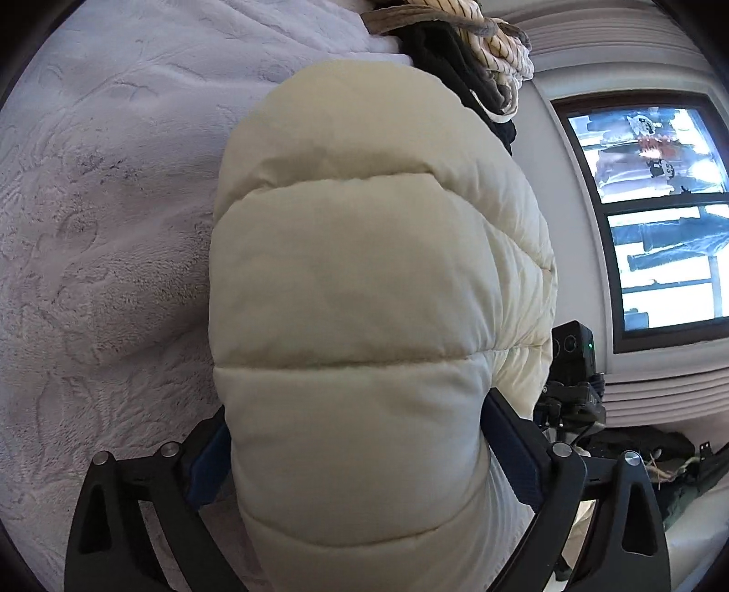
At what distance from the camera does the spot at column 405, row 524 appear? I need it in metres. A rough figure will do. 0.06 metres
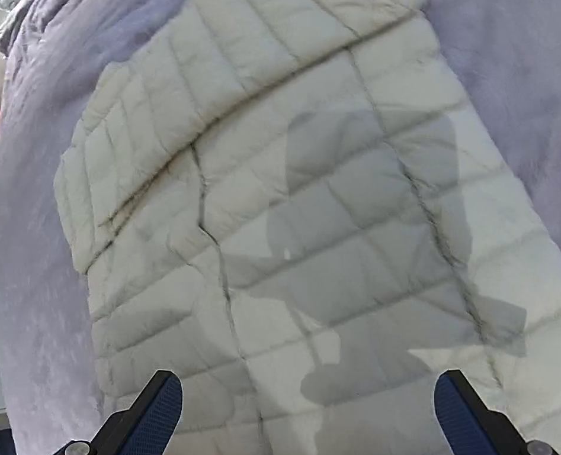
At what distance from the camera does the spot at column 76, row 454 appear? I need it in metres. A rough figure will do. 0.07 metres
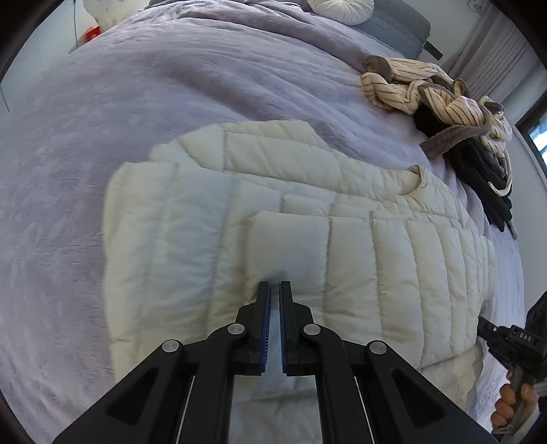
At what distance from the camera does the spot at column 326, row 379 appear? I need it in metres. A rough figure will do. 0.05 metres
